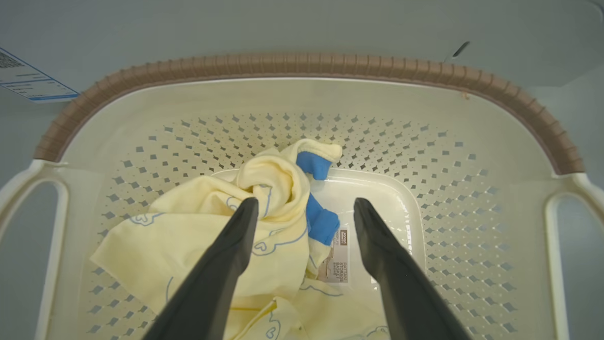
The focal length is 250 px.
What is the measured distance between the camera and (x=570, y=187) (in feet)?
0.40

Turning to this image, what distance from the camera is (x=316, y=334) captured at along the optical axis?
22.4 centimetres

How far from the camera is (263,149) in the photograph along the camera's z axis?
0.676 feet

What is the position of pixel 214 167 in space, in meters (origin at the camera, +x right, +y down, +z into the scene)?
(-0.075, -0.002, 0.217)

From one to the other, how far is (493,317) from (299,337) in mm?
152

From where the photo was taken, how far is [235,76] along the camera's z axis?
12.7 cm

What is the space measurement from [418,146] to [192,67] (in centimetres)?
15.8

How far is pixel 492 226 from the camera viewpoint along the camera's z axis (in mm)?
164

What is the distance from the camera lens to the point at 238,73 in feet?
0.41

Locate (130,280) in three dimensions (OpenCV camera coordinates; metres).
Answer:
(-0.127, 0.083, 0.186)

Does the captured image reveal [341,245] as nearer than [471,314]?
No

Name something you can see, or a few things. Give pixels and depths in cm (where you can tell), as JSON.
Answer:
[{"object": "clothes", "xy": [204, 236], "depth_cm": 18.6}, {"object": "basket", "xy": [306, 64]}]

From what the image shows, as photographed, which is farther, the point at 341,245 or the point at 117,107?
the point at 341,245

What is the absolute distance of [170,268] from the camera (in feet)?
0.60

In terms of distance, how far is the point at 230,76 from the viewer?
5.01 inches

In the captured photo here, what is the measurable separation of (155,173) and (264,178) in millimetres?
85

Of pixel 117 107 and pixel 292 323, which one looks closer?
pixel 117 107
